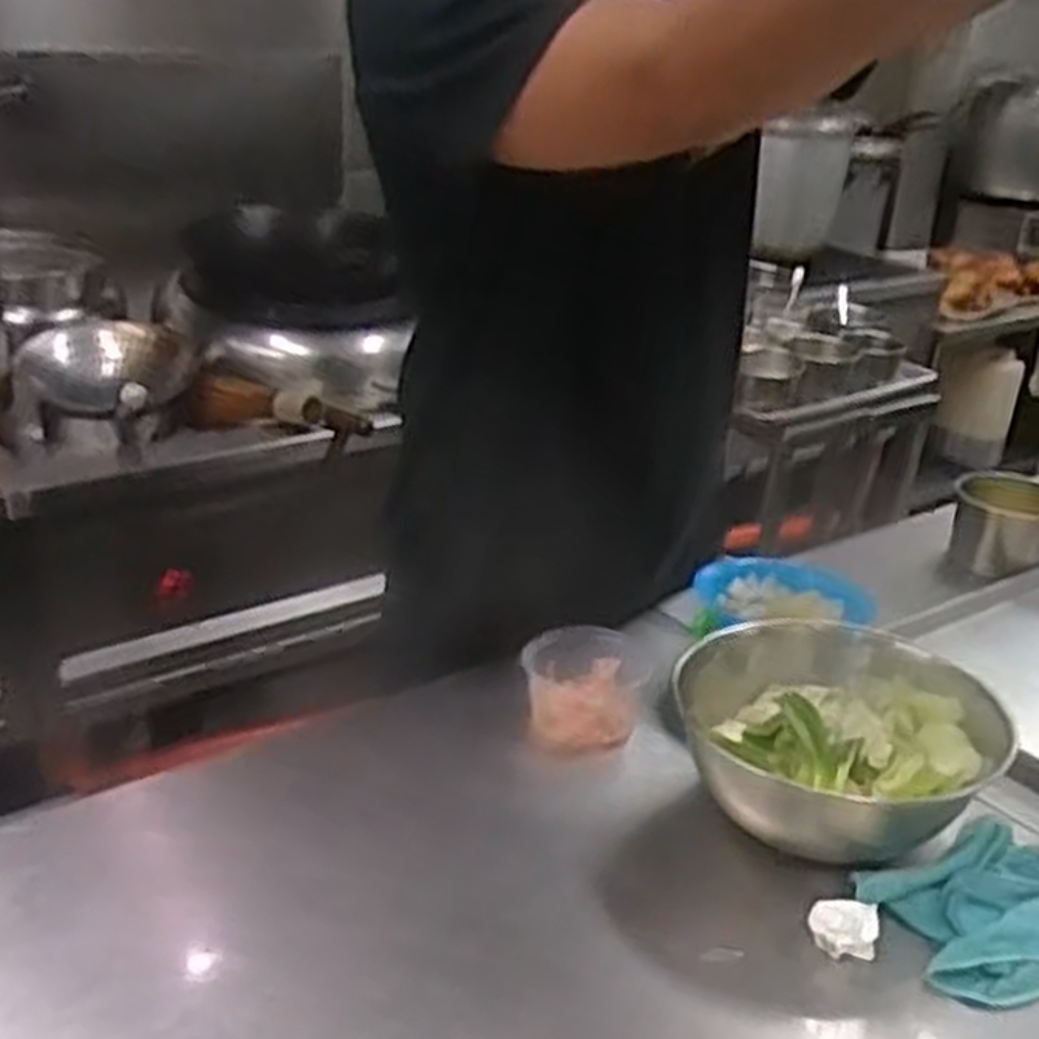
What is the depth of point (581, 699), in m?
1.10
